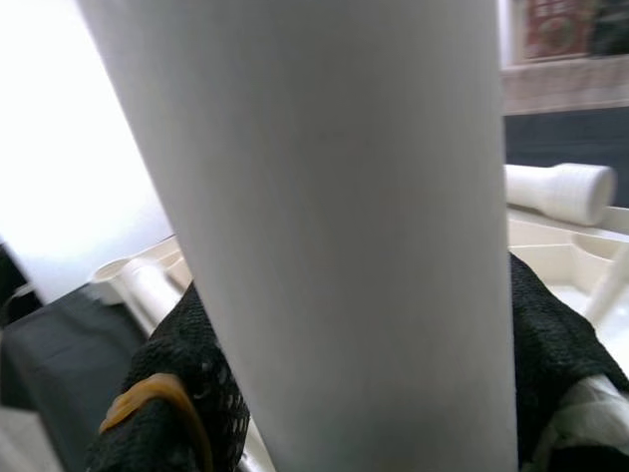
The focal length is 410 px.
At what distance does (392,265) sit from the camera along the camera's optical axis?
0.052 m

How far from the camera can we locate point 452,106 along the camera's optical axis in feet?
0.155

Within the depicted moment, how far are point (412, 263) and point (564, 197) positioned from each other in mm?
313

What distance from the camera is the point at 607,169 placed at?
0.293 metres

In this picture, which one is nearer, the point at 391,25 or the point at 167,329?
the point at 391,25

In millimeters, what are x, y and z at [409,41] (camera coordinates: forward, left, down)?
(43, -10, -21)

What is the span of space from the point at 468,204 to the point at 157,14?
0.043 m

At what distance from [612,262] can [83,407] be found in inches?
14.74

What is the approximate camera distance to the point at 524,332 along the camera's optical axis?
0.064 metres

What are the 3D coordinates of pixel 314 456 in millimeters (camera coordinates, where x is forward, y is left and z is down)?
(59, 0, 32)

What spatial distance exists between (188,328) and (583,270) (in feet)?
0.943

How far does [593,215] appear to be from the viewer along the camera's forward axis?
0.963 feet

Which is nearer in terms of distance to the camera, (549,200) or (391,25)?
(391,25)

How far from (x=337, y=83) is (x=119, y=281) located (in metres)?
0.400

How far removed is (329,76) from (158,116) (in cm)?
2.2

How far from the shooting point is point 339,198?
48 millimetres

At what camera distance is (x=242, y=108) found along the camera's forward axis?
4.5cm

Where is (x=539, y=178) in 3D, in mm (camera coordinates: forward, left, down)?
(324, -182, -47)

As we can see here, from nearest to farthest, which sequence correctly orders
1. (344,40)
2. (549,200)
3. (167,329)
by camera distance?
1. (344,40)
2. (167,329)
3. (549,200)

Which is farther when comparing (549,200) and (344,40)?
(549,200)

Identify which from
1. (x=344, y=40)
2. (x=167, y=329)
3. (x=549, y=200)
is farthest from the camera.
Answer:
(x=549, y=200)

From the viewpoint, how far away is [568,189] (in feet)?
1.000

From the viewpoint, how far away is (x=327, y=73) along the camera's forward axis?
43 millimetres
